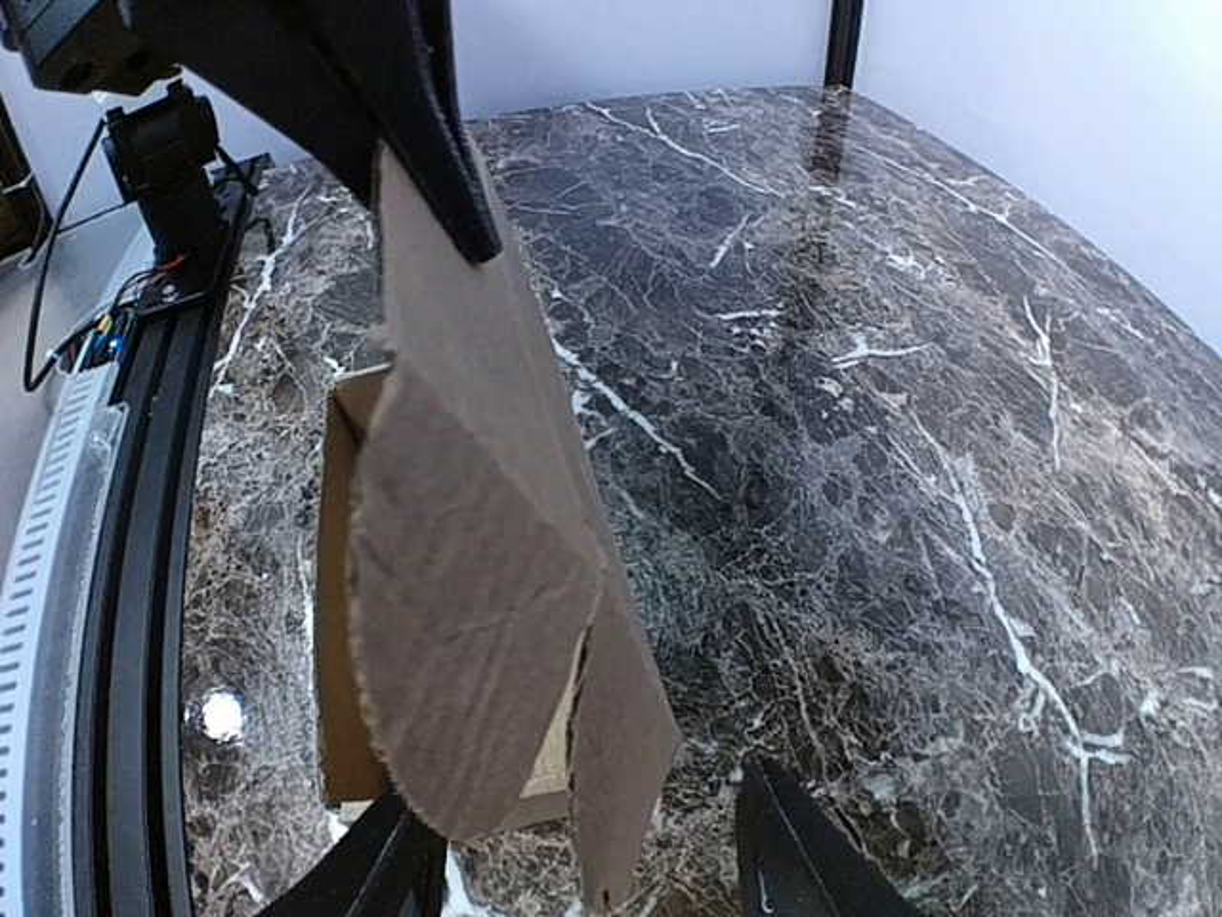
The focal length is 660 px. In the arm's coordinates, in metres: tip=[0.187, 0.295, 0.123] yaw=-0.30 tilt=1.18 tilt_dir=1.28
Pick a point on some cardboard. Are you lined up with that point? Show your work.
Cardboard: pixel (506, 673)
Where the gripper would land if lowered vertically: (601, 871)
Gap right in the picture ≈ -0.010 m
Gap up in the picture ≈ 0.006 m
Picture right, in the arm's axes = (cos(yaw), sin(yaw)) = (cos(-0.30), sin(-0.30)) = (0.955, -0.296)
Picture up, in the arm's axes = (-sin(yaw), cos(yaw)) = (0.296, 0.955)
Move = gap right × picture right + gap up × picture up = -0.010 × (0.955, -0.296) + 0.006 × (0.296, 0.955) = (-0.008, 0.009) m
New position = tip + move = (0.187, 0.295) + (-0.008, 0.009) = (0.179, 0.304) m
Length of the move = √((-0.008)² + 0.009²) = 0.012 m
Lined up (within 0.02 m)? 0.012 < 0.02, so yes
